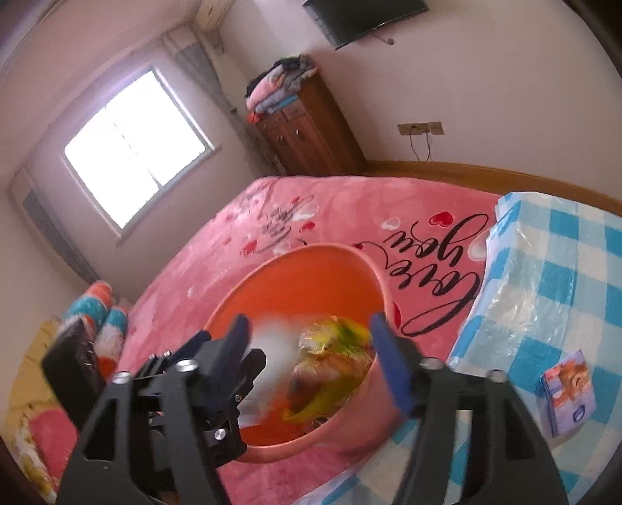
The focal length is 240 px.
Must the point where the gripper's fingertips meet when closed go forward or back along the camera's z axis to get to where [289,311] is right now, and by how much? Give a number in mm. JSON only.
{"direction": "forward", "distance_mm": 165}

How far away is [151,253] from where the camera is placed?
2.16m

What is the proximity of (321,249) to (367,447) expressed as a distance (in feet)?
0.76

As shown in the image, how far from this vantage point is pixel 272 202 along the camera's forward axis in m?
1.10

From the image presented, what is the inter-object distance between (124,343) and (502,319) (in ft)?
5.44

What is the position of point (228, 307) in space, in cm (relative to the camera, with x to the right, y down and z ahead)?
(-10.3, 6.1, 27.3)

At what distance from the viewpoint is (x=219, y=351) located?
0.266 feet

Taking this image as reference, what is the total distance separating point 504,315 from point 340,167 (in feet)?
6.03

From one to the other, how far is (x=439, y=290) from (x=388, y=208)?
0.994 feet

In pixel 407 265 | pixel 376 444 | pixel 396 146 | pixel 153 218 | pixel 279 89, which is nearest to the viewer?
pixel 376 444

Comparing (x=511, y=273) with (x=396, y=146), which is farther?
(x=396, y=146)

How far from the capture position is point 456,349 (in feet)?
0.73

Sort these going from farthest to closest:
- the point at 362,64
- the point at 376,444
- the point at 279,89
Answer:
the point at 279,89 → the point at 362,64 → the point at 376,444

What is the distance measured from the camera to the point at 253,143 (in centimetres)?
238.9

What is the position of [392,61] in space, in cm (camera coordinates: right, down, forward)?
(47.6, -118.0, 102.8)

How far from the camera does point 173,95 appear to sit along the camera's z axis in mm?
1794

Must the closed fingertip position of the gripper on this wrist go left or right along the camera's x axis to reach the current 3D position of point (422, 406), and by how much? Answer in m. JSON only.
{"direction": "right", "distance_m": 0.032}

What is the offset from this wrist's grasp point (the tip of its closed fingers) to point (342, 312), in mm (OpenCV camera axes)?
(32, 27, 138)

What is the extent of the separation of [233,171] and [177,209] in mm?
745

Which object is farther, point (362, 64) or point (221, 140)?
point (221, 140)

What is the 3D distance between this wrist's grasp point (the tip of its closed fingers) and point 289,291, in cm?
16.4

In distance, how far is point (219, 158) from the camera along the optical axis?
7.584ft

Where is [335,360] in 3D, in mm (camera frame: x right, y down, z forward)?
(13, 62, 134)

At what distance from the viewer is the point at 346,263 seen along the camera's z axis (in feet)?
0.77

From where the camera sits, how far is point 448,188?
550 mm

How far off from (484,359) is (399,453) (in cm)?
13.1

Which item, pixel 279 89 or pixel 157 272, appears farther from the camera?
pixel 157 272
